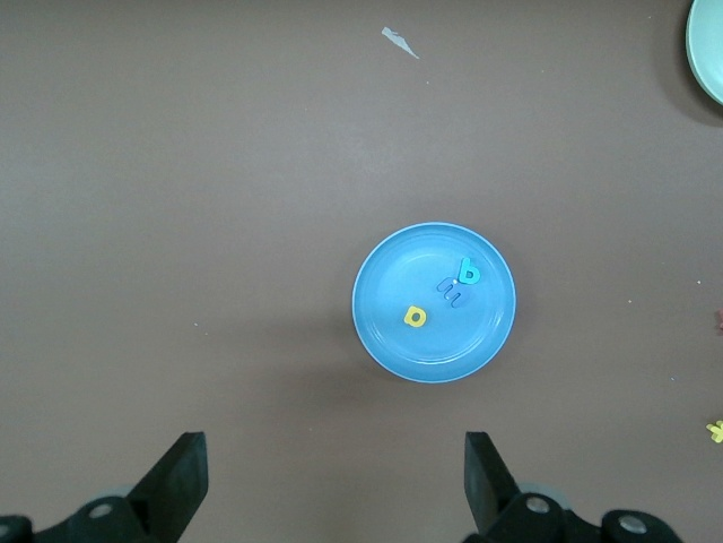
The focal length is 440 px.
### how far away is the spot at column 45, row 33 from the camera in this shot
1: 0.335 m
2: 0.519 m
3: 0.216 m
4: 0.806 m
2: 0.519 m

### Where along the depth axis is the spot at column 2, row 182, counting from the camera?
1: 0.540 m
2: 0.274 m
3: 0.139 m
1: 0.540 m

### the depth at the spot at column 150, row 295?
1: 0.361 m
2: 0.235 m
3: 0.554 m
3: 0.554 m

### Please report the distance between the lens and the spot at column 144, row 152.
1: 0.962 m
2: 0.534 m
2: 0.534 m

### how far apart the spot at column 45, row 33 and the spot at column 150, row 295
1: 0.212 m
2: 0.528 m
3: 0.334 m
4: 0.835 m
3: 0.334 m

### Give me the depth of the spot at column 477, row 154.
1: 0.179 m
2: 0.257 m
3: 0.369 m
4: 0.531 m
4: 0.531 m

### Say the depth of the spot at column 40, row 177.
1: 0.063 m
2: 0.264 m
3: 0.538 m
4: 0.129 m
3: 0.538 m

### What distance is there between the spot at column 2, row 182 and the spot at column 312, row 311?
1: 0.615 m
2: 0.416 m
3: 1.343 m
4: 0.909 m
2: 0.416 m

